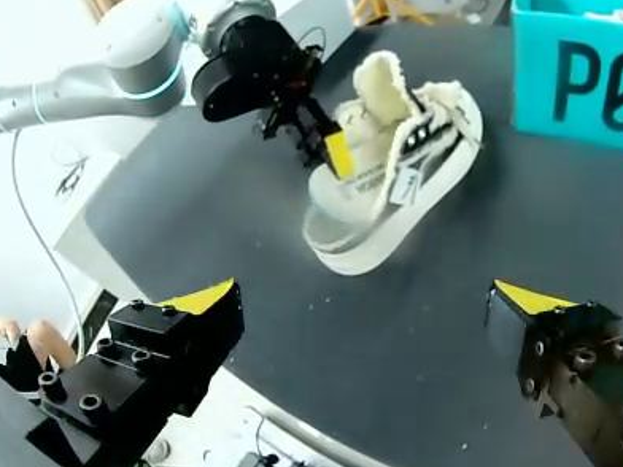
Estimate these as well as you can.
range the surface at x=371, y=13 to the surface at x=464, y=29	77.8 in
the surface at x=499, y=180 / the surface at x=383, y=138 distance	5.2 in
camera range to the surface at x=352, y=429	9.6 in
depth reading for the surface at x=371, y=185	11.8 in
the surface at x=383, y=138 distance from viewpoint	12.3 in
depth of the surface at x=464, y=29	19.5 in
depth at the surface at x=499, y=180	12.2 in
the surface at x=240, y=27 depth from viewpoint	11.1 in
